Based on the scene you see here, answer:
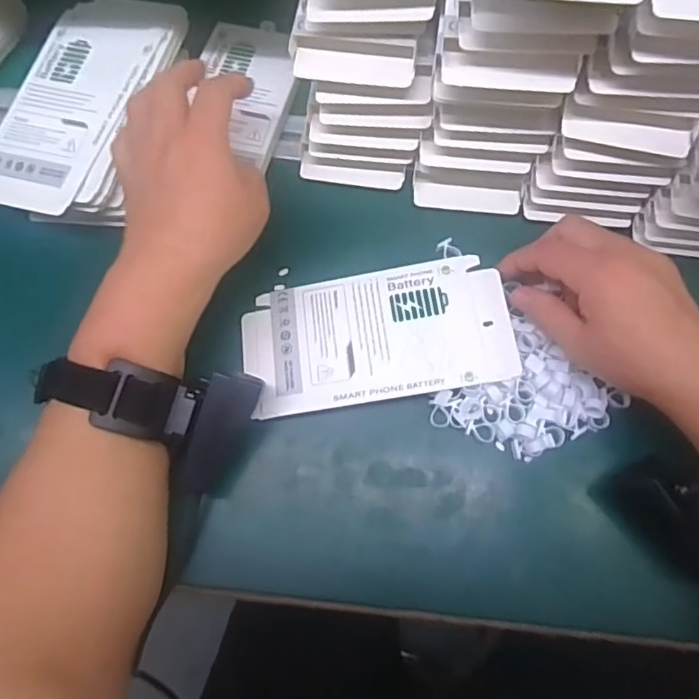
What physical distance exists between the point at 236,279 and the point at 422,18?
7.88 inches

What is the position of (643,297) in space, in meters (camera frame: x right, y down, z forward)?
(0.158, -0.028, 0.291)

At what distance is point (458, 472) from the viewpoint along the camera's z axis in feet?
1.134

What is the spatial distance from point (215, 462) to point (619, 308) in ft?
0.796

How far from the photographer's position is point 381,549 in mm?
332

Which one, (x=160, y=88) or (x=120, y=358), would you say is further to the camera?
(x=160, y=88)

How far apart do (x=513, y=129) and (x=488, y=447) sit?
0.675 feet

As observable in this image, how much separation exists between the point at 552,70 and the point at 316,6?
0.474 ft

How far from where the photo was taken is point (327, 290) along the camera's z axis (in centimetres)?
37.6

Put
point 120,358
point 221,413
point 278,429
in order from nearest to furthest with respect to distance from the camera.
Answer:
point 120,358 → point 221,413 → point 278,429

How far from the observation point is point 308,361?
35.9 centimetres

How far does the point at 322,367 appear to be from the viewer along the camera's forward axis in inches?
14.01

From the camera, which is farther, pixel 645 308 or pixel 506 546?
pixel 506 546

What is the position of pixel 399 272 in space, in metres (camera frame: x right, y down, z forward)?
(0.034, -0.052, 0.371)

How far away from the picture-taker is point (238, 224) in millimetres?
320

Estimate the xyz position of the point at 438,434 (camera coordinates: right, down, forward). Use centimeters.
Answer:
(5.6, 5.3, 35.0)

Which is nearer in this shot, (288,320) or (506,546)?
(506,546)

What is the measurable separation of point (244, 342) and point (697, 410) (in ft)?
0.878

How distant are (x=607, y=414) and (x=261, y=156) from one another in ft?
0.945

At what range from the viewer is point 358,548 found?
33.3 cm

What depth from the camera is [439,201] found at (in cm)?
39.3

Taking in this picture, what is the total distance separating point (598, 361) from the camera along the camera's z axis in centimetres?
31.2

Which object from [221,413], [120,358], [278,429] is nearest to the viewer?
[120,358]
